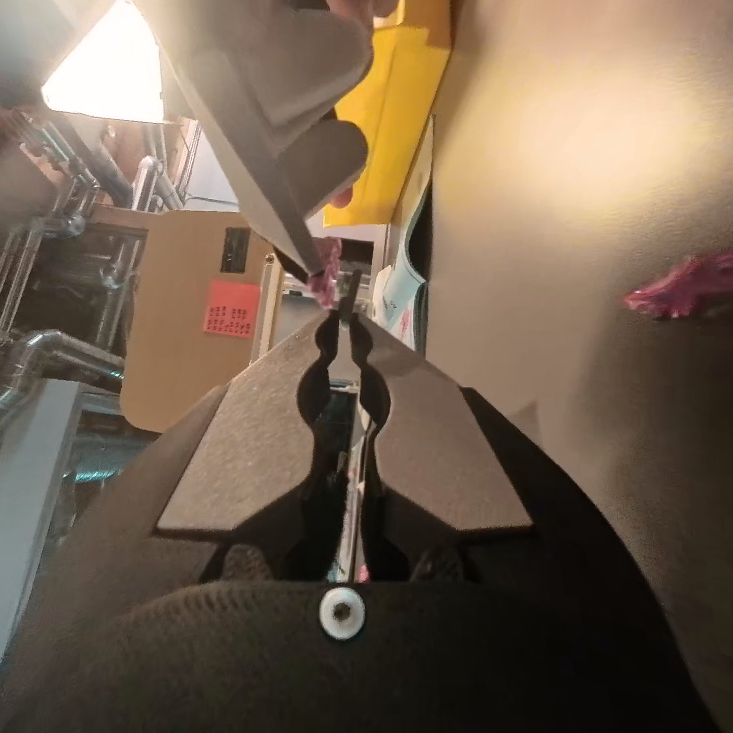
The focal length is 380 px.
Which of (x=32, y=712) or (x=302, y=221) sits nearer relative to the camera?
(x=32, y=712)

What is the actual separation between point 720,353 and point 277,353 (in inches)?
3.96

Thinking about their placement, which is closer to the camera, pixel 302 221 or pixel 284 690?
pixel 284 690

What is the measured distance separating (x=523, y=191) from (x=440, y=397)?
0.126 metres

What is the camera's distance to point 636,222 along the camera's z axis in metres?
0.106

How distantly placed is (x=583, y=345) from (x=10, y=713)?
0.141m

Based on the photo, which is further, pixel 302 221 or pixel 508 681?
pixel 302 221

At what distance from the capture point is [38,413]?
2522mm

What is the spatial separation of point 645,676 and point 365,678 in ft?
0.118

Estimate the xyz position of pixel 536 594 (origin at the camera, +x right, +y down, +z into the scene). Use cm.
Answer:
(2.5, 3.3, 5.9)

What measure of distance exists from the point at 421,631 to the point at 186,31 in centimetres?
14.4

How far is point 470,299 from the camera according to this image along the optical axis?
217mm

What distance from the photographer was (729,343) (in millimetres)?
79

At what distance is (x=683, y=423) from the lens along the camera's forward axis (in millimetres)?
87

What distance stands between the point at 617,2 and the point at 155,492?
194 mm

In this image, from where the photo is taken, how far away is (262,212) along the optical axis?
0.373 feet

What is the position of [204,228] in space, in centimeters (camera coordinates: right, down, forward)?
(-24.9, -21.3, 55.9)

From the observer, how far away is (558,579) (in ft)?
0.199

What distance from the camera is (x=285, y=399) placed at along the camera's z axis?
0.091 meters

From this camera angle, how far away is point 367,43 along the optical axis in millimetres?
114

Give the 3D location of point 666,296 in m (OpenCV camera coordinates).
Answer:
(0.068, -0.016, 0.090)
